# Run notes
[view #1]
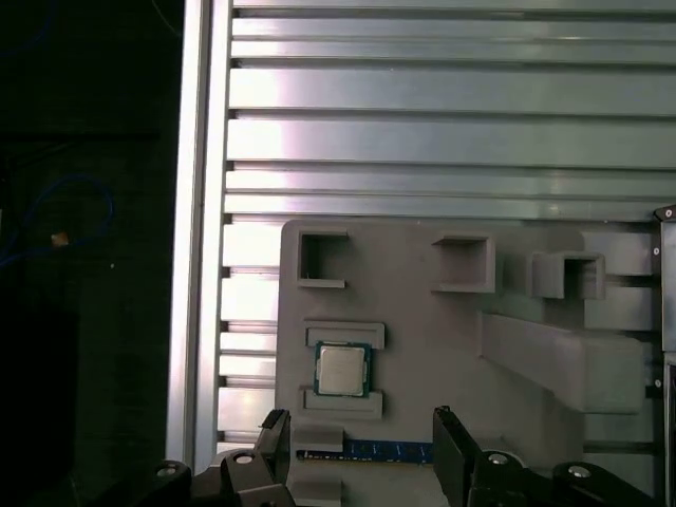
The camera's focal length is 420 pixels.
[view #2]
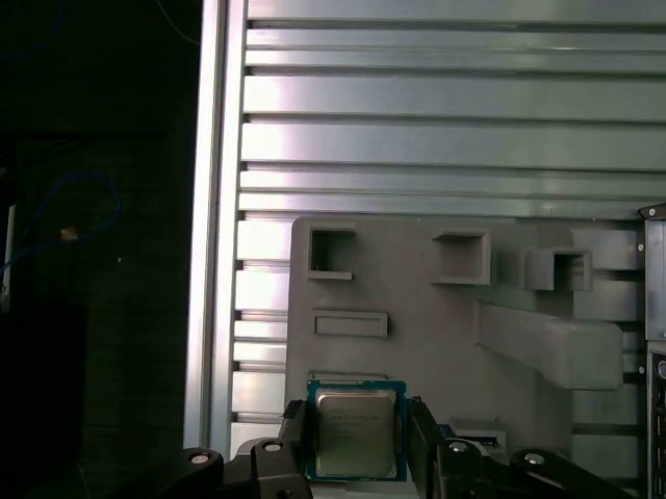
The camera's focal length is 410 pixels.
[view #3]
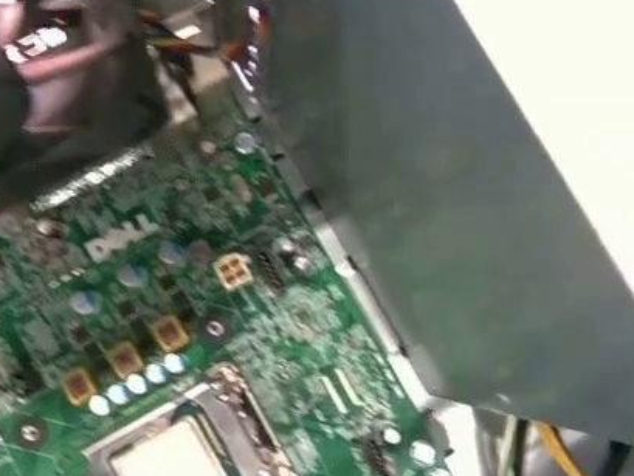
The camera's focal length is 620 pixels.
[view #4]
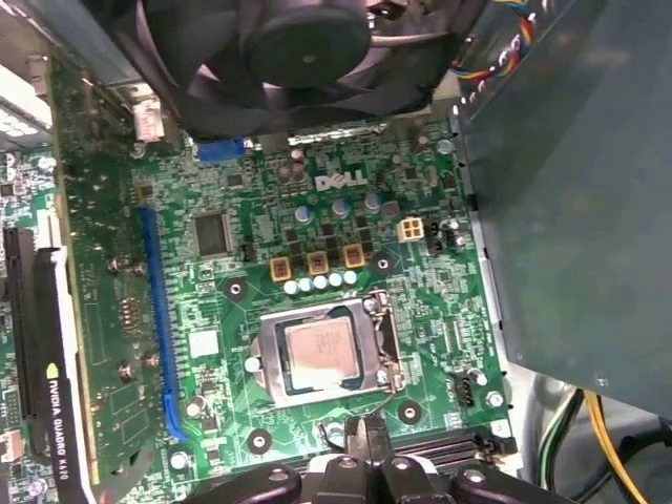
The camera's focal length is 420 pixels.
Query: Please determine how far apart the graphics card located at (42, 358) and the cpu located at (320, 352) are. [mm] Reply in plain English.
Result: Looks like 112 millimeters.
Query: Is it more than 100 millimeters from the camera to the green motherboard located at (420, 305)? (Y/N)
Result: Y
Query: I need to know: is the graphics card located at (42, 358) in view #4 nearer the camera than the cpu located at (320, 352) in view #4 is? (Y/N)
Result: Y
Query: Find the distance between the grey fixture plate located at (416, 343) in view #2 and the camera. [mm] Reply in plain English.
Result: Estimated at 313 millimeters.
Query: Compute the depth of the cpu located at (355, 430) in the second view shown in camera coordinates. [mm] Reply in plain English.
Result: I'd estimate 150 millimeters.
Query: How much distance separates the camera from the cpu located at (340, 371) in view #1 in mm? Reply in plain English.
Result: It's 283 millimeters away.
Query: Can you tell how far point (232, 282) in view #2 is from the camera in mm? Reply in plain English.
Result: I'd estimate 327 millimeters.
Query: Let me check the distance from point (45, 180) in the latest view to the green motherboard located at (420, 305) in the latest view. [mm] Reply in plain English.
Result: Close to 201 millimeters.
